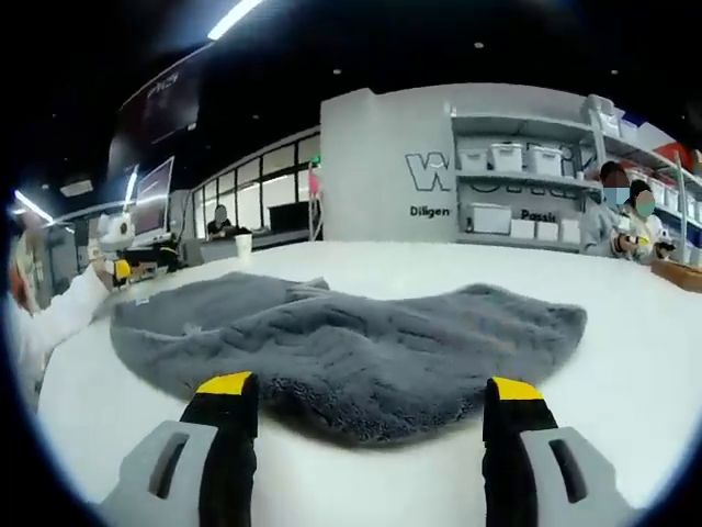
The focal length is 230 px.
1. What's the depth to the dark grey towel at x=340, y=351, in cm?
Roughly 14.7 centimeters from the viewpoint.
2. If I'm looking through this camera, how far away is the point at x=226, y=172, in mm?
4776 millimeters from the camera.
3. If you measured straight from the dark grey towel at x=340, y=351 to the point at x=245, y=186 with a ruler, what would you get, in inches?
Roughly 218.4 inches.
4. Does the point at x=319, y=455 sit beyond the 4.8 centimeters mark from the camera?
yep
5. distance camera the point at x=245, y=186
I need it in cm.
Close to 452.6 centimeters.
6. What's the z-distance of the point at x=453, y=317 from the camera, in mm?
The point at x=453, y=317 sits about 224 millimeters away.
